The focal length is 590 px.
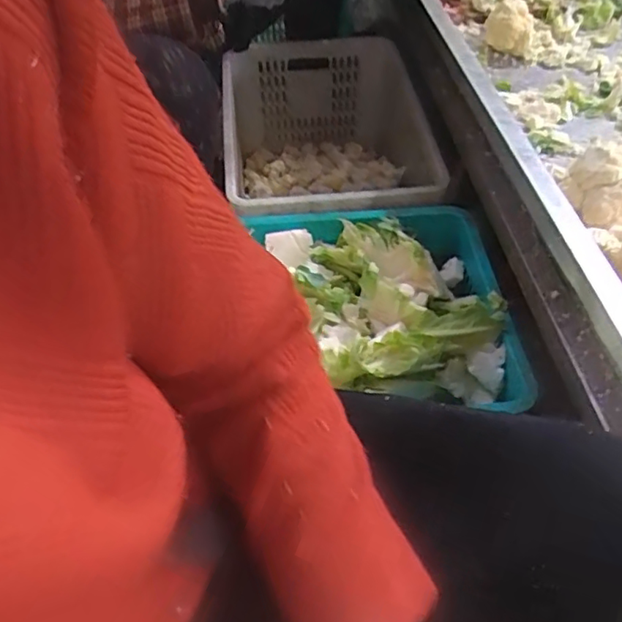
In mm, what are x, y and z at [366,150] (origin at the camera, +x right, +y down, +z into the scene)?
(123, -357, 1306)

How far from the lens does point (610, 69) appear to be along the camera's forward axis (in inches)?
34.91

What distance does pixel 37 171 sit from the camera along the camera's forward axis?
6.25 inches

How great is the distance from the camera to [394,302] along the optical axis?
72.2 cm

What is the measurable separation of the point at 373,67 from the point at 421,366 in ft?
2.473

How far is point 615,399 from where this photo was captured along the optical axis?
0.522 meters

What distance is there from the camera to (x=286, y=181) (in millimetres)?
1189

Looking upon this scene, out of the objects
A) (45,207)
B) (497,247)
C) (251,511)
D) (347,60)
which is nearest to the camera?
(45,207)

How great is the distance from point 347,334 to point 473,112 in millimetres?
327

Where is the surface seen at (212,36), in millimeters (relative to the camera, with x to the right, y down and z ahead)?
(-170, -473, 1016)

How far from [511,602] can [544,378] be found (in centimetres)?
26.3

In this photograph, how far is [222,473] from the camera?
372mm

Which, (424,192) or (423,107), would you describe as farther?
(423,107)

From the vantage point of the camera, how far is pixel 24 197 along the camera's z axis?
161mm

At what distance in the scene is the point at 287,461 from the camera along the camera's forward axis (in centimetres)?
34.2

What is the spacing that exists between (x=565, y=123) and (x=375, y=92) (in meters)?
0.511

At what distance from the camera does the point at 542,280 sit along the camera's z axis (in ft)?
2.046

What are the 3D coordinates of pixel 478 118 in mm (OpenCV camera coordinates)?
(210, -242, 738)

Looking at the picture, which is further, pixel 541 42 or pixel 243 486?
pixel 541 42

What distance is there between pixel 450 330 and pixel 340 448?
14.94 inches

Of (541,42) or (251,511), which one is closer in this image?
(251,511)

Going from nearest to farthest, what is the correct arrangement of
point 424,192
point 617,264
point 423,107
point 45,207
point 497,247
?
point 45,207 < point 617,264 < point 497,247 < point 424,192 < point 423,107

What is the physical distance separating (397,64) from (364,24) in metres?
0.237
